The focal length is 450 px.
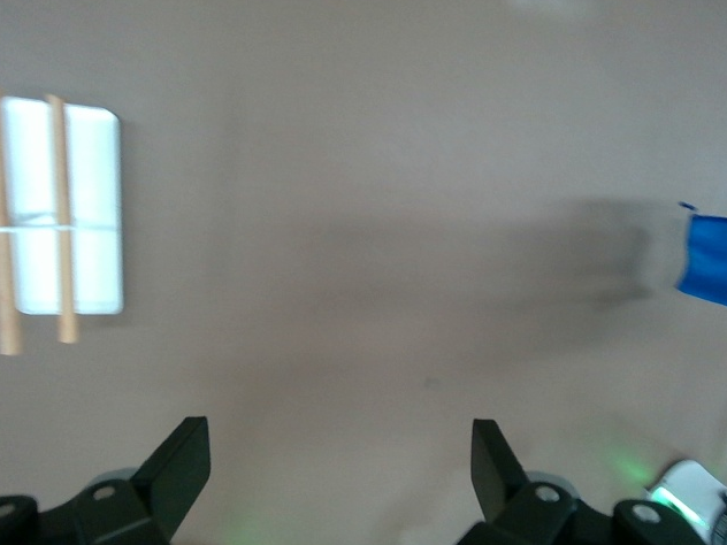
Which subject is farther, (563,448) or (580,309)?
(563,448)

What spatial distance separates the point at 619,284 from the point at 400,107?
52.6 centimetres

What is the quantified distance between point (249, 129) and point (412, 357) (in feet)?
1.349

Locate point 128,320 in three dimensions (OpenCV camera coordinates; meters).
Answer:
(-0.300, 0.061, 0.568)

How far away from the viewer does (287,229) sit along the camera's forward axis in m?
0.607

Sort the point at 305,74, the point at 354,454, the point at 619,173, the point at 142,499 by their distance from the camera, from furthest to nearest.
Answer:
the point at 619,173
the point at 354,454
the point at 305,74
the point at 142,499

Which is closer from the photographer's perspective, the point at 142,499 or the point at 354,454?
the point at 142,499

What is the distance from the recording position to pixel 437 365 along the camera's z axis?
2.379ft

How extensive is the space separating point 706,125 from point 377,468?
844 mm

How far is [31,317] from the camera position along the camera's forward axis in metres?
0.533

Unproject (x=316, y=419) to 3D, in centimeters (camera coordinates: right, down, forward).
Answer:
(-7.1, 22.4, 67.9)

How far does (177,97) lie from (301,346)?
36.2 cm

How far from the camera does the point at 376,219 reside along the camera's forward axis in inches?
25.31

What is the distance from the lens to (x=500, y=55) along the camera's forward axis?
0.650m

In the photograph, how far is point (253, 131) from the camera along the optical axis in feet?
1.866

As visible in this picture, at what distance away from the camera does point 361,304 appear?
66.3cm

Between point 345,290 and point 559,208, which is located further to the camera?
point 559,208

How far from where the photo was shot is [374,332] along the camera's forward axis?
2.226 feet

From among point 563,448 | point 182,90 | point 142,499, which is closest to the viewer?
point 142,499

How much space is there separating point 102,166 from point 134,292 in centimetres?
15.6

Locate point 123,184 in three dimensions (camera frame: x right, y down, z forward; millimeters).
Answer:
(-287, -105, 535)

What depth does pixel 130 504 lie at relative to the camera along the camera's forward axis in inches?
3.96

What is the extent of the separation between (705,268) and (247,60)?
29.63 inches
